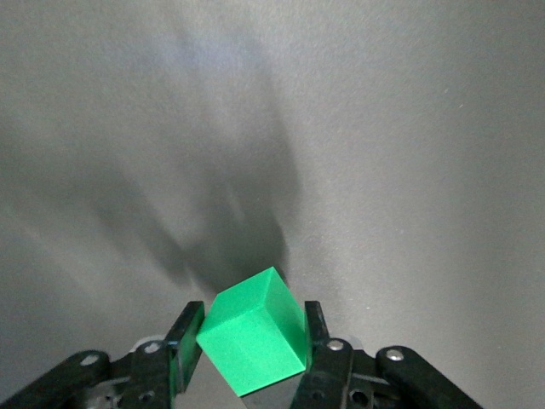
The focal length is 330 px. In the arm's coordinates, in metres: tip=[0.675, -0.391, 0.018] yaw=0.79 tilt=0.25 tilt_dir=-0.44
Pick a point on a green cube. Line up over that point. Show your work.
Green cube: at (253, 331)
Spot straight below the gripper: (254, 333)
Offset right in the image ≈ 0.000 m
Offset up in the image ≈ 0.021 m
Image right, in the arm's axes = (cos(yaw), sin(yaw)) = (cos(0.79), sin(0.79)) = (0.704, 0.710)
Image up, in the arm's axes = (-sin(yaw), cos(yaw)) = (-0.710, 0.704)
Move = offset right · image right + offset up · image up = 0.000 · (0.704, 0.710) + 0.021 · (-0.710, 0.704) = (-0.015, 0.015) m
New position = tip + move = (0.675, -0.391) + (-0.015, 0.015) = (0.660, -0.376) m
Distance to move = √((-0.015)² + 0.015²) = 0.021 m
Lined up before moving (within 0.02 m)? 0.021 ≥ 0.02, so no
